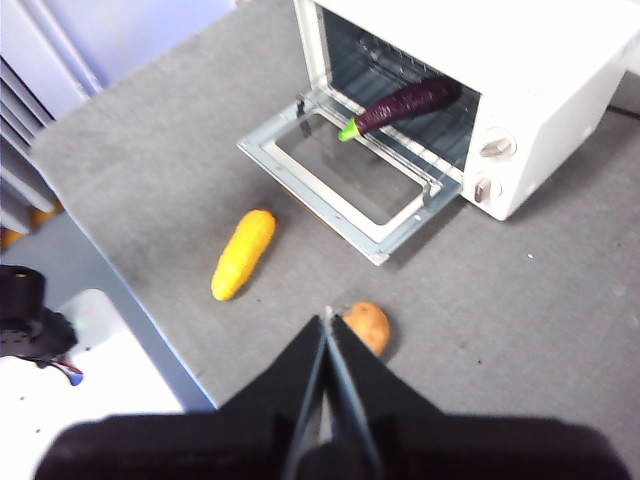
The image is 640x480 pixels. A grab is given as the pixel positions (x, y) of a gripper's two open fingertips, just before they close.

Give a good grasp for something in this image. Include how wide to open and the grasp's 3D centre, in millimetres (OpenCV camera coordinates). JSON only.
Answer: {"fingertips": [[222, 248], [273, 263]], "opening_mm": 77, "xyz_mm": [-109, 23, 608]}

